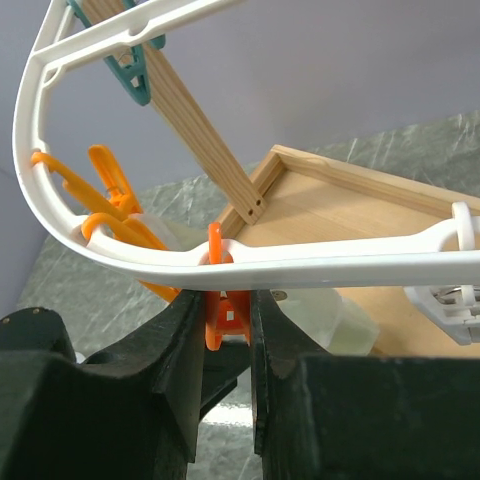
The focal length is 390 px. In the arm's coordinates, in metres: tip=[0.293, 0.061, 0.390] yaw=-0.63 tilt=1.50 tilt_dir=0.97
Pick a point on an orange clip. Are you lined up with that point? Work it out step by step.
Orange clip: at (227, 312)
Where the gripper would land if lowered straight down: (402, 435)
Error right in the picture: about 0.000 m
Error up in the picture: about -0.011 m (measured in the arm's xy plane; from this camera angle, the point appears above the landing spot)
Picture right, in the arm's axes = (cos(yaw), sin(yaw)) = (cos(-0.63), sin(-0.63)) = (0.808, -0.589)
Picture up, in the arm's axes = (-sin(yaw), cos(yaw)) = (0.589, 0.808)
Move = error right * picture right + error up * picture up = 0.000 * (0.808, -0.589) + (-0.011) * (0.589, 0.808) = (-0.006, -0.009) m
Goal = tip + move = (0.293, 0.061) + (-0.006, -0.009) = (0.287, 0.052) m
Distance to move = sqrt((-0.006)^2 + (-0.009)^2) = 0.011 m
Lined up (within 0.02 m)? 0.011 < 0.02, so yes
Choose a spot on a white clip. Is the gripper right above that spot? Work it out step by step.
White clip: at (469, 312)
Where the gripper would land if lowered straight down: (402, 435)
Error right in the picture: about 0.076 m
Error up in the picture: about -0.021 m (measured in the arm's xy plane; from this camera angle, the point appears above the landing spot)
Picture right, in the arm's axes = (cos(yaw), sin(yaw)) = (cos(-0.63), sin(-0.63)) = (0.808, -0.589)
Picture up, in the arm's axes = (-sin(yaw), cos(yaw)) = (0.589, 0.808)
Move = error right * picture right + error up * picture up = 0.076 * (0.808, -0.589) + (-0.021) * (0.589, 0.808) = (0.049, -0.062) m
Goal = tip + move = (0.293, 0.061) + (0.049, -0.062) = (0.342, -0.001) m
Distance to move = sqrt(0.049^2 + (-0.062)^2) = 0.079 m
Lined up (within 0.02 m)? 0.079 >= 0.02, so no
